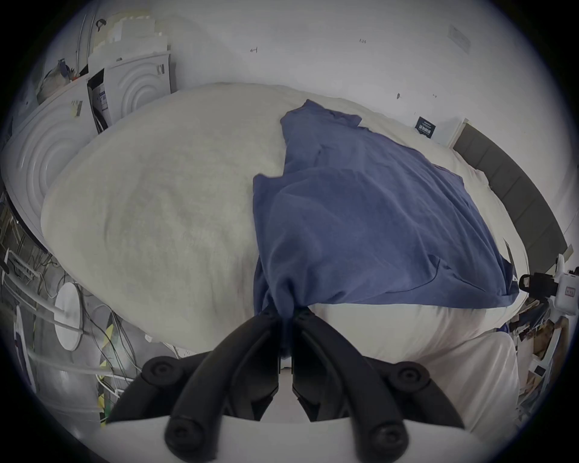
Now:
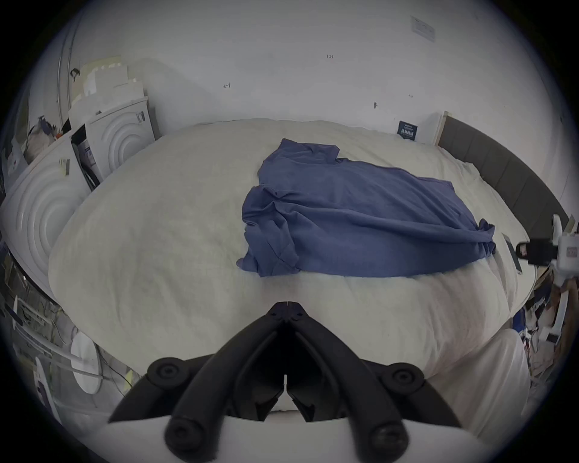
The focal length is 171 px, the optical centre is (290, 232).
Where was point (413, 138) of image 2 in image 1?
[429, 136]
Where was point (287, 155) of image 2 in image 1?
[311, 112]
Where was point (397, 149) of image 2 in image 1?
[414, 138]
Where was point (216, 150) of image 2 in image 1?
[237, 101]
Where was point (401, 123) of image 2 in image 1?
[420, 119]
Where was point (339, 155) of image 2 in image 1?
[361, 123]
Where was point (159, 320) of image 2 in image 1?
[149, 235]
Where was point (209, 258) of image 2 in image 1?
[222, 178]
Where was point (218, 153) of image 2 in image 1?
[239, 103]
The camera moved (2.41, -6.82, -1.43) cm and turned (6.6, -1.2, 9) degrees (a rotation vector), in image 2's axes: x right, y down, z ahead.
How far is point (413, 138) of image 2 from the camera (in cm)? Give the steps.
In image 1: (429, 136)
Lens distortion: too large to triangulate
Estimated depth ≈ 96.8 cm
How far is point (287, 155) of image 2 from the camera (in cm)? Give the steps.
In image 1: (311, 112)
Lens distortion: too large to triangulate
Estimated depth ≈ 41.6 cm
